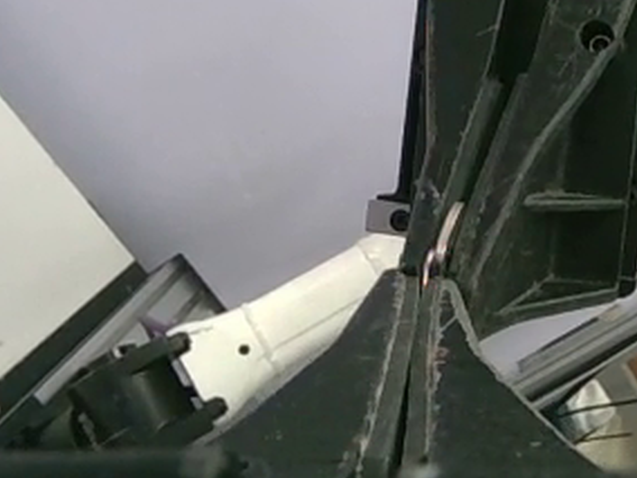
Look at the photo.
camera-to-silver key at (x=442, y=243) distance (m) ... 0.16
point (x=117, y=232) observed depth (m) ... 0.87
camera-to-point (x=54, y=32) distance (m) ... 0.82
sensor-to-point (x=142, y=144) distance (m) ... 0.85
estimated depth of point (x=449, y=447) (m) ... 0.08
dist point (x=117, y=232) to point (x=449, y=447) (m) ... 0.82
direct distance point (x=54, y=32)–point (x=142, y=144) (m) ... 0.12
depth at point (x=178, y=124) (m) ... 0.83
